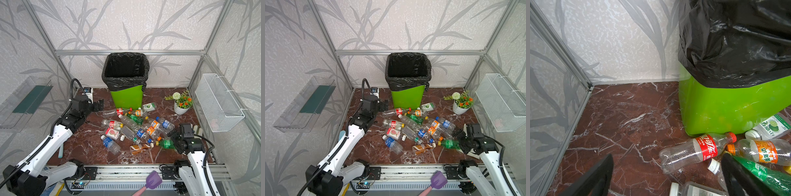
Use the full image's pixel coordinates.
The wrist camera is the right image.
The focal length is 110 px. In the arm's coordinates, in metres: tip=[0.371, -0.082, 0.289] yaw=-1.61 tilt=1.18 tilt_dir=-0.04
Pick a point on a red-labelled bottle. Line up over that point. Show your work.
Red-labelled bottle: pixel (691, 151)
Where the gripper would land: (667, 187)
Error right in the image: about 0.069 m
Error up in the image: about 0.071 m
Image right, in the arm's axes = (cos(yaw), sin(yaw)) = (cos(-1.61), sin(-1.61)) = (-0.039, -0.999)
Image up, in the arm's axes = (-sin(yaw), cos(yaw)) = (0.999, -0.039)
Move = error right * image right + error up * image up = 0.069 * (-0.039, -0.999) + 0.071 * (0.999, -0.039) = (0.068, -0.072) m
Goal = tip + move = (0.371, -0.082) + (0.068, -0.072) = (0.439, -0.154) m
Distance to move = sqrt(0.068^2 + (-0.072)^2) = 0.099 m
Lined up before the move (within 0.02 m)? 0.099 >= 0.02, so no
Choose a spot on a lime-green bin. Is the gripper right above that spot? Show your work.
Lime-green bin: pixel (732, 110)
Where the gripper would land: (667, 187)
Error right in the image: about 0.149 m
Error up in the image: about 0.117 m
Image right, in the arm's axes = (cos(yaw), sin(yaw)) = (cos(-1.61), sin(-1.61)) = (-0.039, -0.999)
Image up, in the arm's axes = (-sin(yaw), cos(yaw)) = (0.999, -0.039)
Move = error right * image right + error up * image up = 0.149 * (-0.039, -0.999) + 0.117 * (0.999, -0.039) = (0.111, -0.153) m
Goal = tip + move = (0.371, -0.082) + (0.111, -0.153) = (0.482, -0.235) m
Distance to move = sqrt(0.111^2 + (-0.153)^2) = 0.189 m
Lined up (within 0.02 m)? 0.189 >= 0.02, so no
